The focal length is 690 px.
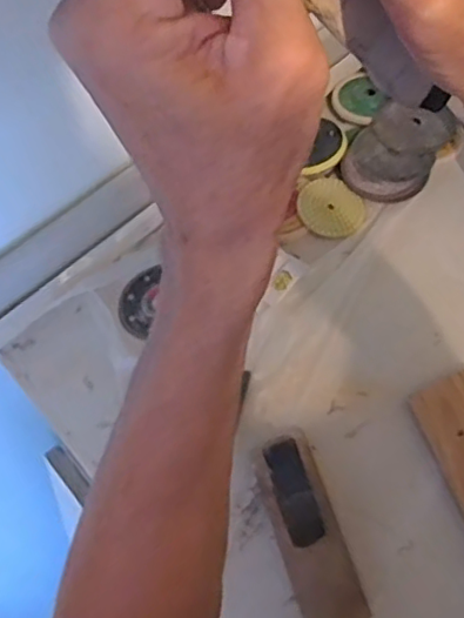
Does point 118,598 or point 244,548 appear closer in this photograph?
point 118,598

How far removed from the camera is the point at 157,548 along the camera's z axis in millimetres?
296

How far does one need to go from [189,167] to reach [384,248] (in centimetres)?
58.5

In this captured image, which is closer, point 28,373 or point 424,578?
point 424,578

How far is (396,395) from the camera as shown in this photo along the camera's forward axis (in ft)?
2.23

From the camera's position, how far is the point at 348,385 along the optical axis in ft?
2.27

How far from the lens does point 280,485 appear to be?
0.62 meters

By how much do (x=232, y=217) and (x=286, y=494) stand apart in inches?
17.67

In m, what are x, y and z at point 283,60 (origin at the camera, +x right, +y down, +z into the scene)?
(0.014, -0.068, 0.182)

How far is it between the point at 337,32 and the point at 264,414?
50.4cm

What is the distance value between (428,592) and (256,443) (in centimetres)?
19.8

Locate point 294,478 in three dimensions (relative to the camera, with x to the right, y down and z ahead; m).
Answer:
(0.057, 0.143, 0.616)

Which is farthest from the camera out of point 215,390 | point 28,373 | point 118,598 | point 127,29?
point 28,373

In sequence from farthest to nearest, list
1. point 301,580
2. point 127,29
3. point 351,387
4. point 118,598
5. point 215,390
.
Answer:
point 351,387 → point 301,580 → point 118,598 → point 215,390 → point 127,29

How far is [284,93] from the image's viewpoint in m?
0.18

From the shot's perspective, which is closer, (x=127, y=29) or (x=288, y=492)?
(x=127, y=29)

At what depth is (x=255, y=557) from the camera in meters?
0.64

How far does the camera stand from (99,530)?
305 millimetres

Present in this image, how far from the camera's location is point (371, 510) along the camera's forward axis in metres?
0.64

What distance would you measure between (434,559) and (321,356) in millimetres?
210

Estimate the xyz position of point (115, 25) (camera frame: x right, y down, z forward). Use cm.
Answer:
(-3.0, -7.3, 17.5)

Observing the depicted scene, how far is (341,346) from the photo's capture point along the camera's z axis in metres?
0.70

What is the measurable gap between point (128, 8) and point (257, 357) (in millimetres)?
556
